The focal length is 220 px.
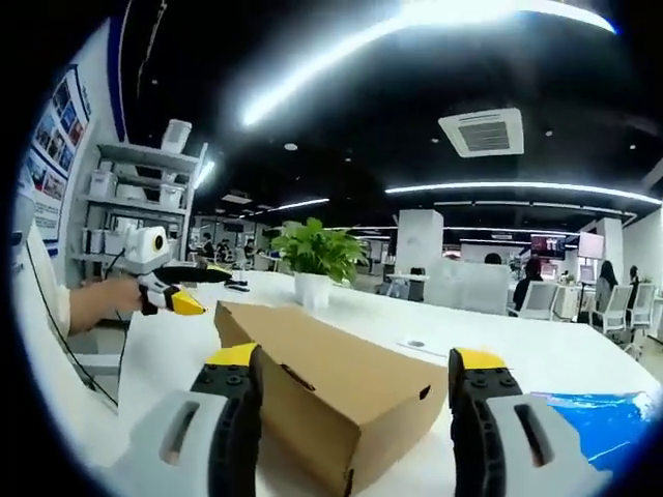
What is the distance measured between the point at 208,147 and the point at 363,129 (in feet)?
8.85

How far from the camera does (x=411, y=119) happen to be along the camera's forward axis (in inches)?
85.78

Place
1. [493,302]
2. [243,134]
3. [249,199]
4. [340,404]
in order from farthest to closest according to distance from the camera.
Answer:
[249,199] → [243,134] → [493,302] → [340,404]

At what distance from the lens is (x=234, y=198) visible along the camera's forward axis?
4944 mm

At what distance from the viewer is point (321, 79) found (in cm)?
168.1

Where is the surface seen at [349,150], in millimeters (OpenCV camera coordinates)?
(2, -1589, 3139)

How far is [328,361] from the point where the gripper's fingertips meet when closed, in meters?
0.06

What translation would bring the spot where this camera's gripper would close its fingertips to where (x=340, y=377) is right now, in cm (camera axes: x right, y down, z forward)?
(-1.8, 3.7, 1.5)

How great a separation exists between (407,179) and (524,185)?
2.29 metres

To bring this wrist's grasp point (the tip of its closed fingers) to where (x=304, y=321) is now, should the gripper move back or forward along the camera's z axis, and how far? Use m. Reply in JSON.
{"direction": "forward", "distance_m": 0.153}

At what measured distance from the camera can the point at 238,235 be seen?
5373 mm

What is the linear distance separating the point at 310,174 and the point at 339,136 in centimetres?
149.0

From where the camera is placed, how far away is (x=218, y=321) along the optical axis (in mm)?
270

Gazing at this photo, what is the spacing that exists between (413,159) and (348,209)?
2.68m

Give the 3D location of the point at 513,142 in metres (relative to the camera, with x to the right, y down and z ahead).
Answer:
(1.947, -1.311, 1.791)

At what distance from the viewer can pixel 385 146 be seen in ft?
9.43

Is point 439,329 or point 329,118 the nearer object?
point 439,329

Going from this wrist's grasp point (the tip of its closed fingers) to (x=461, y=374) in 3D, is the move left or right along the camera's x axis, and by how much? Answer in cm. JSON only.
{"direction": "right", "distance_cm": 3.5}

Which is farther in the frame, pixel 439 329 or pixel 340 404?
pixel 439 329

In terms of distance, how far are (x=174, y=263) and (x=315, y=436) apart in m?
0.34

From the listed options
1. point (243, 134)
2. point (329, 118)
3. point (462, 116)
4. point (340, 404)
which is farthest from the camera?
point (243, 134)

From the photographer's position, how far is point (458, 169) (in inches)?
121.99

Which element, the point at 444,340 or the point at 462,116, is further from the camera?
the point at 462,116

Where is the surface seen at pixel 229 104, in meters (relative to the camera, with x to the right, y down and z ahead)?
(-1.504, -1.862, 1.943)

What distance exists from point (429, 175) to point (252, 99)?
307.4 cm

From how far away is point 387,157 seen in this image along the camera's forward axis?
10.503 ft

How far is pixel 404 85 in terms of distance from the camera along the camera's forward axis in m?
1.65
